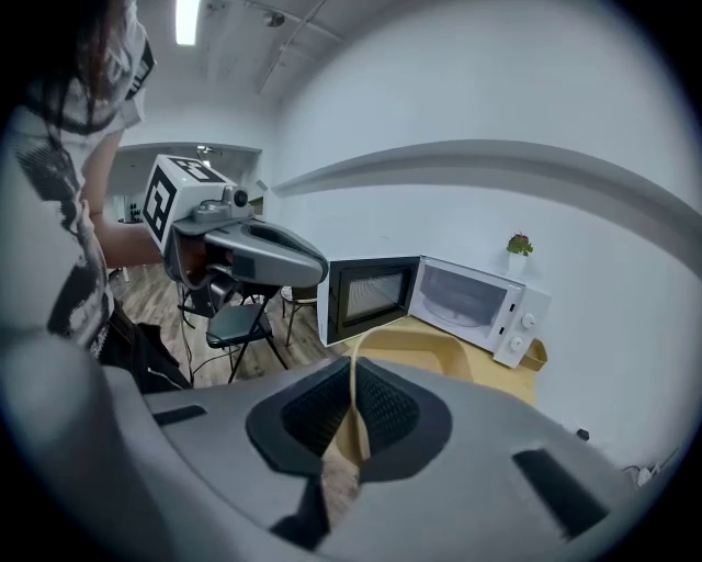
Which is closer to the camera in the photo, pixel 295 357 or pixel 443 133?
pixel 443 133

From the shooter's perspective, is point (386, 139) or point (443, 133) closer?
point (443, 133)

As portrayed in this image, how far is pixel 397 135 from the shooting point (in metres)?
0.72

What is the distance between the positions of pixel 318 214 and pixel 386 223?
92.1cm

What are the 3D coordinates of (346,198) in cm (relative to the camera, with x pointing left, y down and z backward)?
(5.4, -66.7, -132.9)

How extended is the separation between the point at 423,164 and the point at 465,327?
2.855 ft

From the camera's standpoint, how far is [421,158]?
79.6 cm

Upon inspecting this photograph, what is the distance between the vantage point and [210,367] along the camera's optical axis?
93.9 cm

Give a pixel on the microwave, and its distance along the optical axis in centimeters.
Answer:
[471, 302], 65.3 centimeters

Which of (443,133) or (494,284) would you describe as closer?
(494,284)

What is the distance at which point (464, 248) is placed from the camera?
2.350ft

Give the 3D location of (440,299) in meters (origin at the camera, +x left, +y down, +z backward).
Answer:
(-0.403, 0.104, -0.703)

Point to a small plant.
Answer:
(519, 247)

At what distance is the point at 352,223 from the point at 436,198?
0.69 meters

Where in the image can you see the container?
(423,356)

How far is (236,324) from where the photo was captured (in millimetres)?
895

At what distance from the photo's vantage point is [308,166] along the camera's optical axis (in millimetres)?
1441

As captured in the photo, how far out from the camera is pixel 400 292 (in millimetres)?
579

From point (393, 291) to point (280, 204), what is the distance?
2.76 m

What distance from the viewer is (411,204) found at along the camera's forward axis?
90.1 cm
